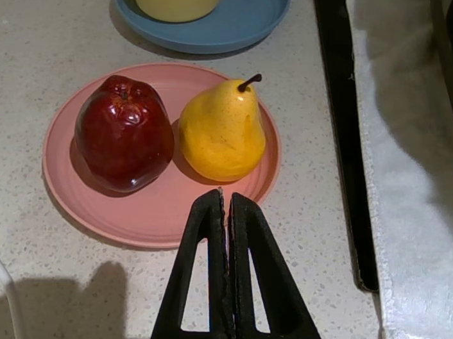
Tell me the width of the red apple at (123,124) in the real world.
To fit around the red apple at (123,124), the fingers should spread 0.069 m.
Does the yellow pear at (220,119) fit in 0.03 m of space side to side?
No.
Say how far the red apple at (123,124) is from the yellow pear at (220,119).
From the red apple at (123,124) to the yellow pear at (220,119) it is 0.069 m.
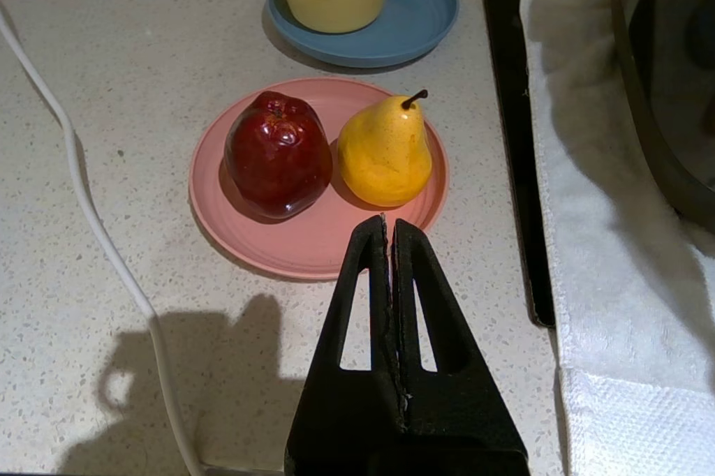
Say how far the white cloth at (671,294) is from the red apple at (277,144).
From the white cloth at (671,294) to the red apple at (277,144) it is 0.292 m.
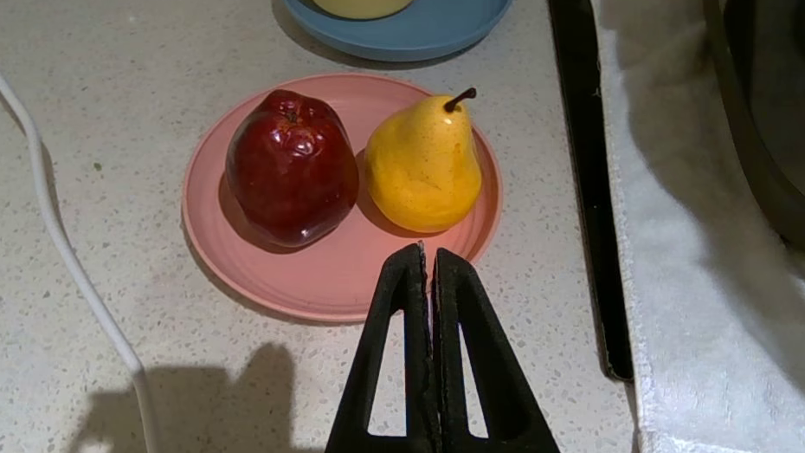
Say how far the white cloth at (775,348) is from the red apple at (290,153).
From the white cloth at (775,348) to the red apple at (290,153) it is 0.292 m.
